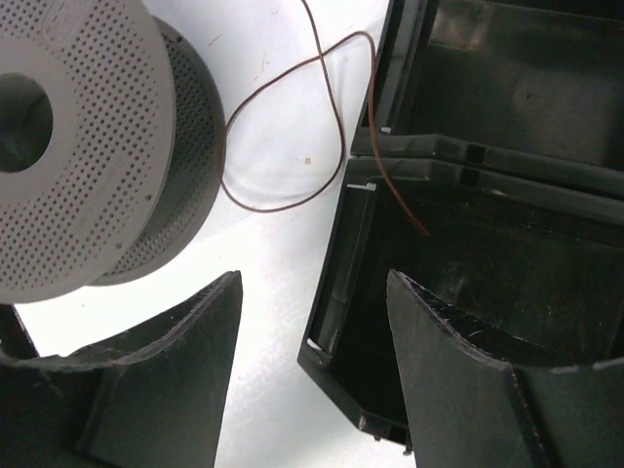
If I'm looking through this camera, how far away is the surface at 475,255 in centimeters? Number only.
22.5
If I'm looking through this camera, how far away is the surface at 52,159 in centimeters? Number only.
20.2
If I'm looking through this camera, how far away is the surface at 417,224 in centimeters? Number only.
22.2
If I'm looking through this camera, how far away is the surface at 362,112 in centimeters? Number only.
20.7
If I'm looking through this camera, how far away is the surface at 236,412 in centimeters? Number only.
25.7
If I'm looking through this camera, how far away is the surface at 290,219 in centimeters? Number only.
24.7
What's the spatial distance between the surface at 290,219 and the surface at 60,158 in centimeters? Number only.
13.2
